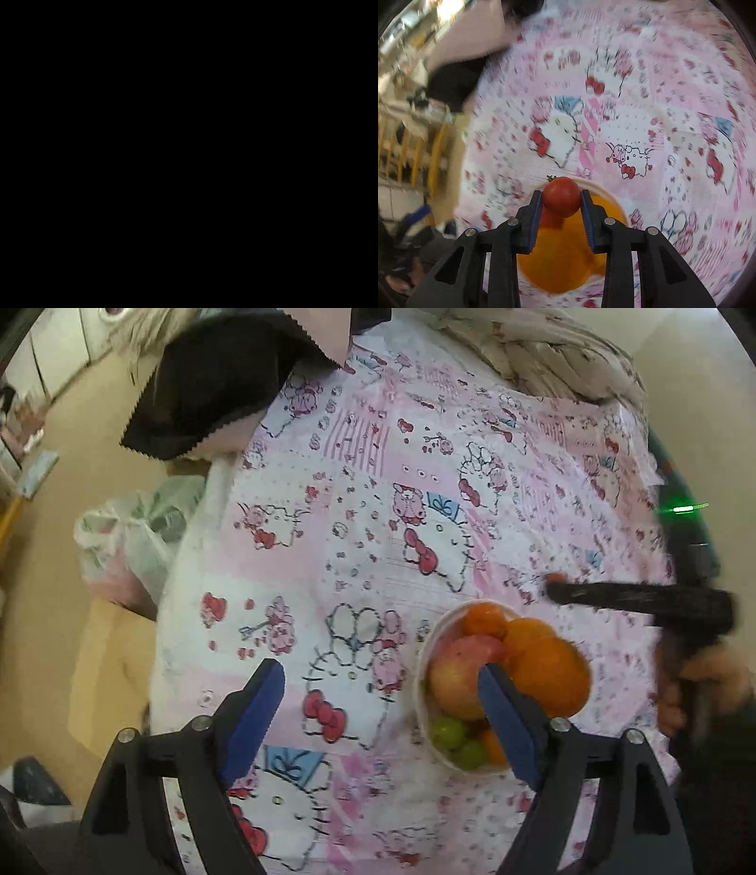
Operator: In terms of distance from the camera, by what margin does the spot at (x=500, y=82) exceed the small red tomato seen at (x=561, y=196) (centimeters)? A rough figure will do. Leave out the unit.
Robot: 21
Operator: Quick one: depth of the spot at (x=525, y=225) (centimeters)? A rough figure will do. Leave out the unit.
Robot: 8
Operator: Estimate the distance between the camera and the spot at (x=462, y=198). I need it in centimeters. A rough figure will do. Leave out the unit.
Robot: 33
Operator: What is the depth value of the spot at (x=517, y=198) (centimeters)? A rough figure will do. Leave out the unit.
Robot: 27
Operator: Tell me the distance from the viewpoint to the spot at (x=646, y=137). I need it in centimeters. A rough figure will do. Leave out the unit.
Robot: 21
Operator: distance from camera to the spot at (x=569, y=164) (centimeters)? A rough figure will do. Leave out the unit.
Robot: 24
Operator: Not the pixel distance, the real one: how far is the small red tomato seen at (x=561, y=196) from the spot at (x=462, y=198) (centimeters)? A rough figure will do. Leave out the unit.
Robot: 36
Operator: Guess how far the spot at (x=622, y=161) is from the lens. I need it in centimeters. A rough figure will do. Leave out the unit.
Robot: 21
